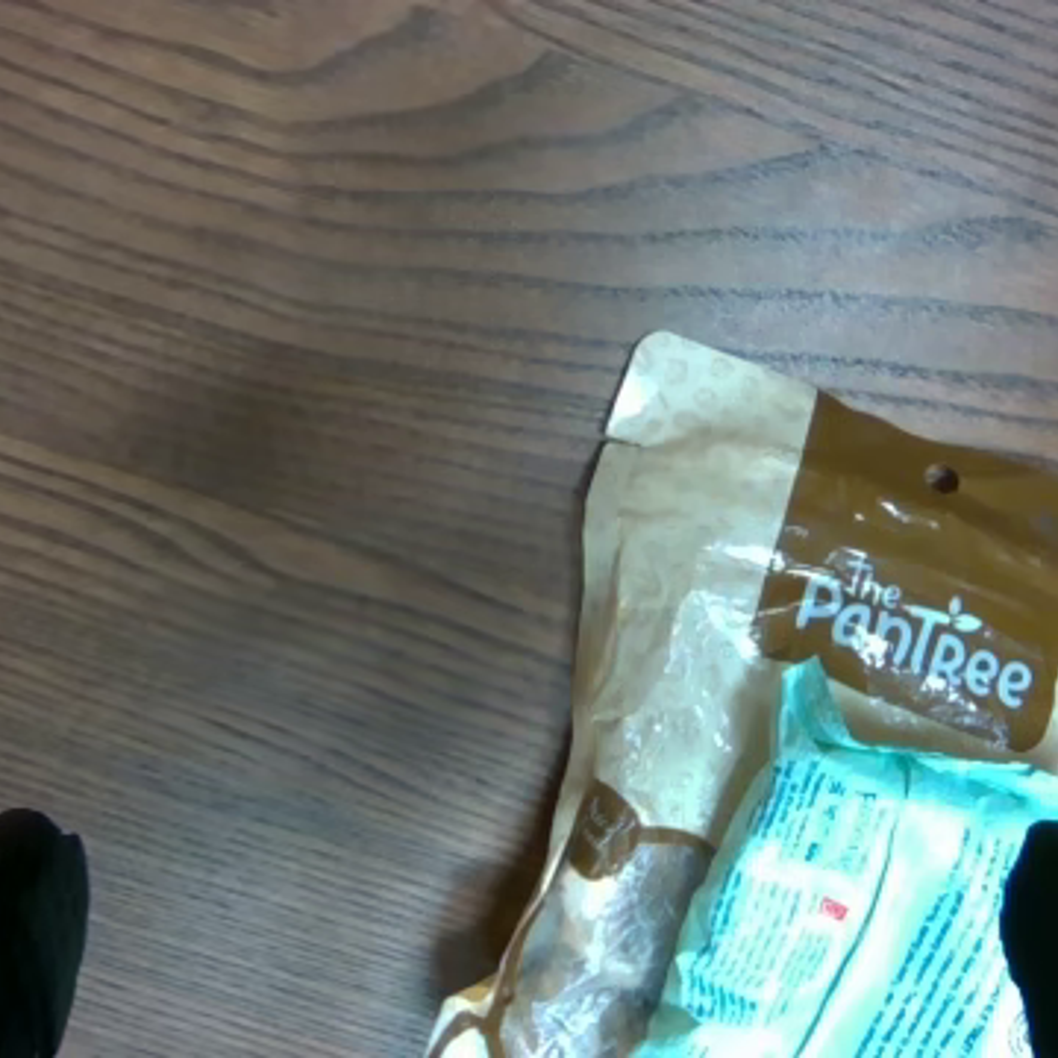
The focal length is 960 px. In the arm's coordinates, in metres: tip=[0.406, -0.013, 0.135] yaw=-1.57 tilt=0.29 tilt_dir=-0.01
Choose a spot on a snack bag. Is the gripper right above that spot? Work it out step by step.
Snack bag: pixel (1003, 612)
Where the gripper would land: (522, 572)
Error right in the image ~ 0.106 m
Error up in the image ~ -0.003 m
Image right, in the arm's axes = (cos(yaw), sin(yaw)) = (cos(-1.57), sin(-1.57)) = (0.001, -1.000)
Image up, in the arm's axes = (-sin(yaw), cos(yaw)) = (1.000, 0.001)
Move = error right * image right + error up * image up = 0.106 * (0.001, -1.000) + (-0.003) * (1.000, 0.001) = (-0.003, -0.106) m
New position = tip + move = (0.406, -0.013) + (-0.003, -0.106) = (0.403, -0.119) m
Distance to move = sqrt((-0.003)**2 + (-0.106)**2) = 0.106 m
Lined up (within 0.02 m)? 0.106 >= 0.02, so no
